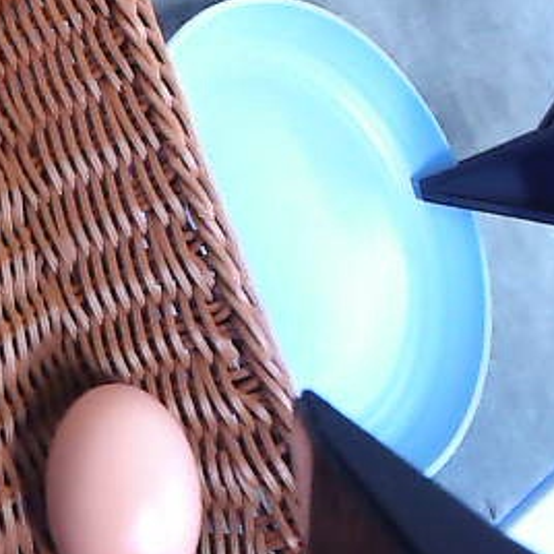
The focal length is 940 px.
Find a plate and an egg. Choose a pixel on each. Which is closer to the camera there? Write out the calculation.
Plate: at (315, 131), depth ≈ 42.7 cm
Egg: at (122, 468), depth ≈ 25.6 cm
Comparison: 25.6 < 42.7
Answer: egg
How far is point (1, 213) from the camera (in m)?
0.30
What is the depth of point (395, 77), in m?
0.44
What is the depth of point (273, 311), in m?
0.38
